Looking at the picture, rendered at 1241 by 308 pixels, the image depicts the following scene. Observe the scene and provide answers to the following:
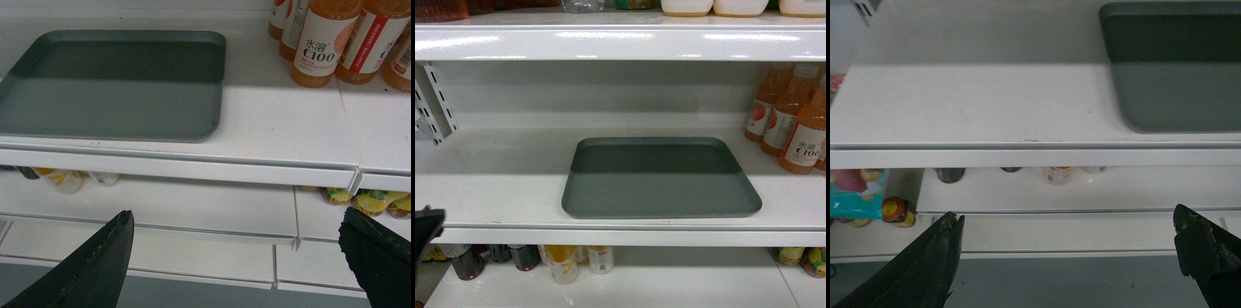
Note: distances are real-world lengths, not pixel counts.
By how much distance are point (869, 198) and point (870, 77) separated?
24.3cm

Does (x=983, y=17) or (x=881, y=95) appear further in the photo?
(x=983, y=17)

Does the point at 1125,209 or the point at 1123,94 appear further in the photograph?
the point at 1125,209

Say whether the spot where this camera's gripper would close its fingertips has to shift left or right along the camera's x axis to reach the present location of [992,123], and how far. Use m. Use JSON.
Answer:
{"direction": "left", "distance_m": 0.071}

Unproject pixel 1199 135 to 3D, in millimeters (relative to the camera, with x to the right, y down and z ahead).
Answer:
(191, -29, 312)

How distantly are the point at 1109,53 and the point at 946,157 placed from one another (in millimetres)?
273

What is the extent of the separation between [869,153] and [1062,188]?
1.267ft

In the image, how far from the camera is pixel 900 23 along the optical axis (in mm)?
427

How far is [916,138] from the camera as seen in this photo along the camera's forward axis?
0.310 meters

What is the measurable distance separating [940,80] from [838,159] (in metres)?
0.159

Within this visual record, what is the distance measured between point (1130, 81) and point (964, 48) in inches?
9.95

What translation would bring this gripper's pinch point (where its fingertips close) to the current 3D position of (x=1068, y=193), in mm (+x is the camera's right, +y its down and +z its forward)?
(51, 53, 483)

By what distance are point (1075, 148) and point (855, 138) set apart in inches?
10.48

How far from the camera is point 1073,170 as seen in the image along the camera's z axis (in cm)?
56.2

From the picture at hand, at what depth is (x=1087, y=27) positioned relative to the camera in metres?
0.415

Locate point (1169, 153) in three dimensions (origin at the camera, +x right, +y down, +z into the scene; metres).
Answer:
(0.151, -0.007, 0.305)

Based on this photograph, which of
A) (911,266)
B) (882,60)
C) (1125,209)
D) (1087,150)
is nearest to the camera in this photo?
(911,266)

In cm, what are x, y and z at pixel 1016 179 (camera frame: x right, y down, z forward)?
(-5.9, 4.8, 59.8)

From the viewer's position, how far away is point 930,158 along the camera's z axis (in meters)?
0.304

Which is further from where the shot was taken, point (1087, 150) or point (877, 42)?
point (877, 42)

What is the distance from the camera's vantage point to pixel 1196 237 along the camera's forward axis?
8.4 centimetres

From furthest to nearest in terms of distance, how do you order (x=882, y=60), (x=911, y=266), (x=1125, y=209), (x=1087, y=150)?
1. (x=1125, y=209)
2. (x=882, y=60)
3. (x=1087, y=150)
4. (x=911, y=266)

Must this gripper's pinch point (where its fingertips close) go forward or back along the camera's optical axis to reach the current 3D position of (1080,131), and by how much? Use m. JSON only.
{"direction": "forward", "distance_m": 0.214}

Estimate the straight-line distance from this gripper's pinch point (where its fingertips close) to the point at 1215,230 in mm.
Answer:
50

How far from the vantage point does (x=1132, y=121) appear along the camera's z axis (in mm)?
318

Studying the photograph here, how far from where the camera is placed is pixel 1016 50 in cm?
39.1

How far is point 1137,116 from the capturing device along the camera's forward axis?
1.057 ft
